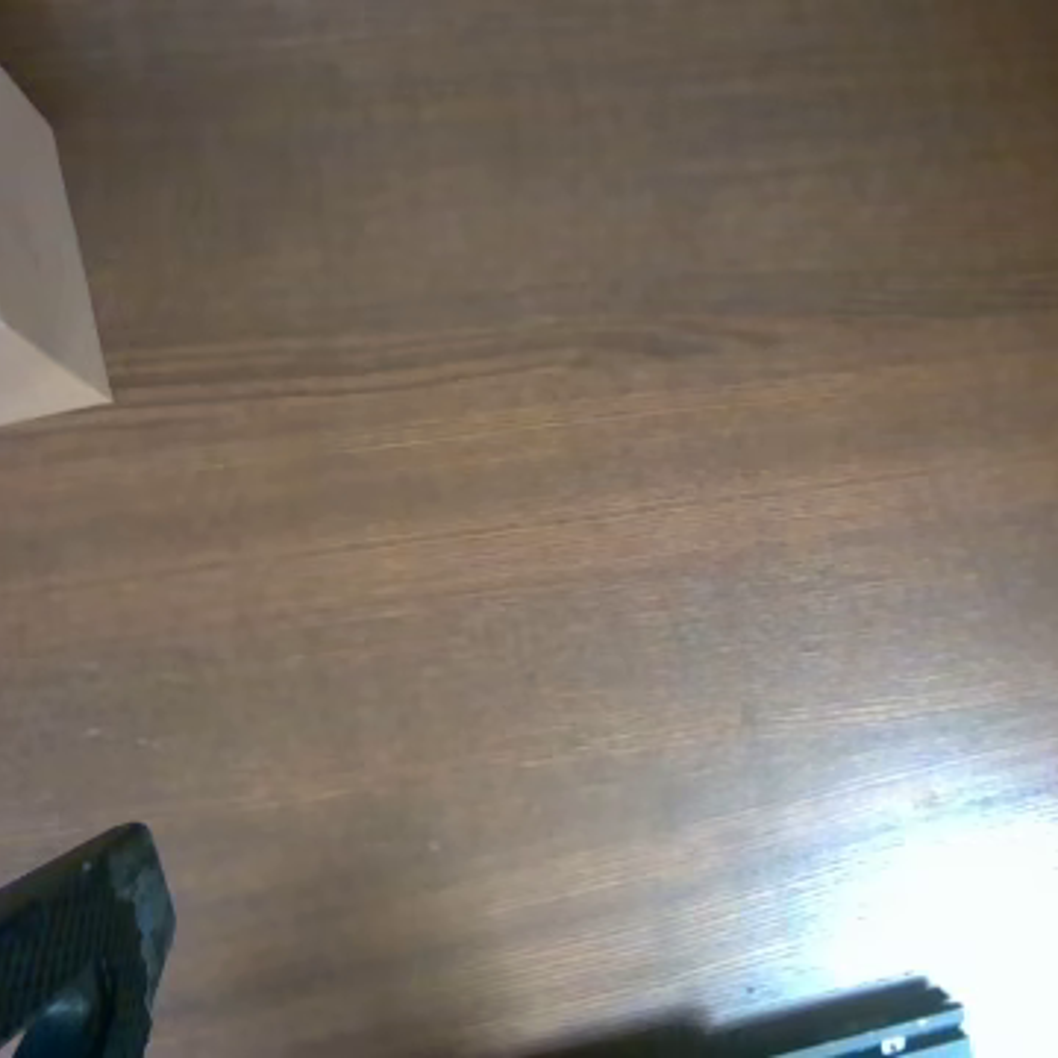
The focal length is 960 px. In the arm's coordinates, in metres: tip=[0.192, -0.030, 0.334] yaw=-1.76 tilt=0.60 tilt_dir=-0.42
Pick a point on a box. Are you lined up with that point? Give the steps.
Box: pixel (16, 280)
Spot straight below the gripper: (525, 718)
Gap right in the image: about -0.194 m
Gap up in the image: about 0.164 m
Image right, in the arm's axes = (cos(yaw), sin(yaw)) = (cos(-1.76), sin(-1.76)) = (-0.188, -0.982)
Image up, in the arm's axes = (-sin(yaw), cos(yaw)) = (0.982, -0.188)
Move = gap right * image right + gap up * image up = -0.194 * (-0.188, -0.982) + 0.164 * (0.982, -0.188) = (0.198, 0.160) m
New position = tip + move = (0.192, -0.030) + (0.198, 0.160) = (0.390, 0.130) m
Distance to move = sqrt(0.198^2 + 0.160^2) = 0.255 m
Lined up (within 0.02 m)? 0.255 >= 0.02, so no
